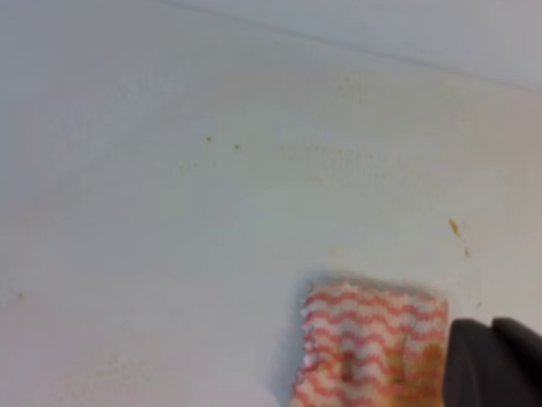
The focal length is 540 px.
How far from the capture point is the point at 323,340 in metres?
0.388

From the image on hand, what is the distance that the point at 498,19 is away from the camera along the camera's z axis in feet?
1.413

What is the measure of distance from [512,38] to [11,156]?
1.451ft

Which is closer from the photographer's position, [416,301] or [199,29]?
[416,301]

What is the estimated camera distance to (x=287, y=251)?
0.431 meters

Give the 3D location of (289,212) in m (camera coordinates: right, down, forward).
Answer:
(0.015, 0.007, 0.447)

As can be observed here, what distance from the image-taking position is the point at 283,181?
46.1cm

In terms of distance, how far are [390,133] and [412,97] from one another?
0.043 m

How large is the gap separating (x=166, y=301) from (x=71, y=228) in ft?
0.360

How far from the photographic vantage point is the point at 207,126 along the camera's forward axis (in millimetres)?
493

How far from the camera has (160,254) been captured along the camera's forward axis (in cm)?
43.8

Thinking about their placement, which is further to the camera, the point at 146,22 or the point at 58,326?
the point at 146,22

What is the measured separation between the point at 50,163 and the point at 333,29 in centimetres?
28.6

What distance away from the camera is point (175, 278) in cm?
42.8

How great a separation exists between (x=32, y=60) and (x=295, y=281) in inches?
13.86

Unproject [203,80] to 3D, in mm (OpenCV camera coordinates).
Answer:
(-64, -117, 518)

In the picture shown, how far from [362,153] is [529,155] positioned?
134 millimetres

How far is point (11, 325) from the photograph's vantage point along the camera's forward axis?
0.422 meters

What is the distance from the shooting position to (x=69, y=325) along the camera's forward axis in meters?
0.418

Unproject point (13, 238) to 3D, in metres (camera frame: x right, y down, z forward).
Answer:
(-0.217, 0.030, 0.456)

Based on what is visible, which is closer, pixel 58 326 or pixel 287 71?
pixel 58 326
